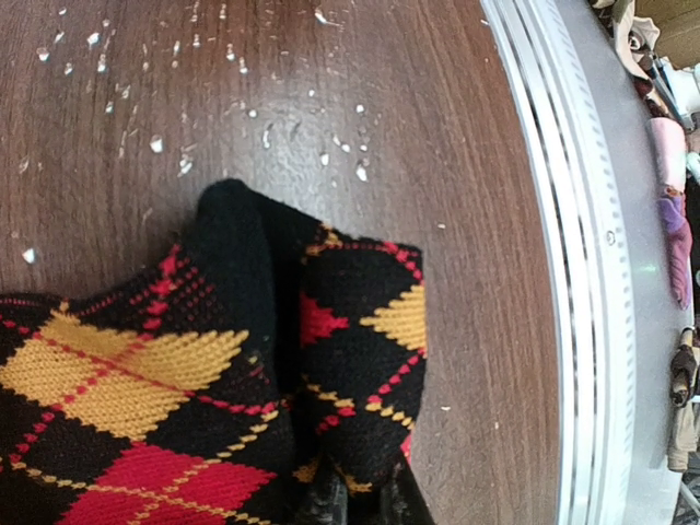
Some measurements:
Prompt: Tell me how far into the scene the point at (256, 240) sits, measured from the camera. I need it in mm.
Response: 74 millimetres

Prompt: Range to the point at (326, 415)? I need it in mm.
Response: 75 millimetres

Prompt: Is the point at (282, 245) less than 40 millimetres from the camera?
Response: No

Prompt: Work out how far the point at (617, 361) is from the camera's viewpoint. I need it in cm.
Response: 21 centimetres

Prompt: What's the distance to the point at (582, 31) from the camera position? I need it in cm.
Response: 27 centimetres

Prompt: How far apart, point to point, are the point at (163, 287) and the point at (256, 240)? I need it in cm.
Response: 2 centimetres

